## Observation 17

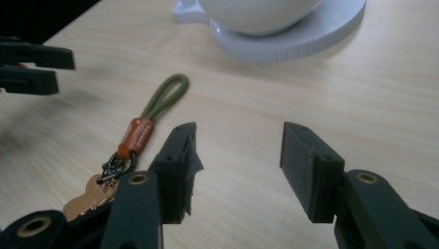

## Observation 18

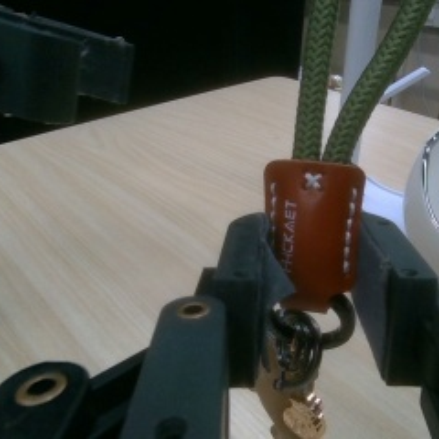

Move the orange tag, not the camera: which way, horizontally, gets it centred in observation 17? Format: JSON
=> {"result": "right"}
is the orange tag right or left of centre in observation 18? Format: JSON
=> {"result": "right"}
